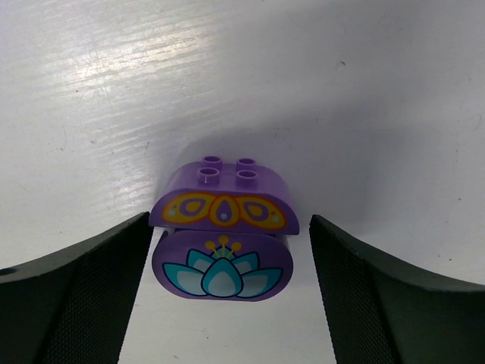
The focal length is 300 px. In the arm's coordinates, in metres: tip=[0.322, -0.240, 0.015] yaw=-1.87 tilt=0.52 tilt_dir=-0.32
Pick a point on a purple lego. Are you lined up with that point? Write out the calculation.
Purple lego: pixel (213, 195)
Where the gripper would land: (229, 219)
Error right in the image ≈ -0.004 m
Error up in the image ≈ 0.027 m
Image right, in the arm's axes = (cos(yaw), sin(yaw)) = (cos(-1.87), sin(-1.87)) = (-0.295, -0.956)
Image up, in the arm's axes = (-sin(yaw), cos(yaw)) = (0.956, -0.295)
Move = error right × image right + error up × image up = -0.004 × (-0.295, -0.956) + 0.027 × (0.956, -0.295) = (0.027, -0.004) m
New position = tip + move = (0.322, -0.240) + (0.027, -0.004) = (0.349, -0.244) m
Length of the move = √(0.027² + (-0.004)²) = 0.027 m
Lined up (within 0.02 m)? 0.027 ≥ 0.02, so no
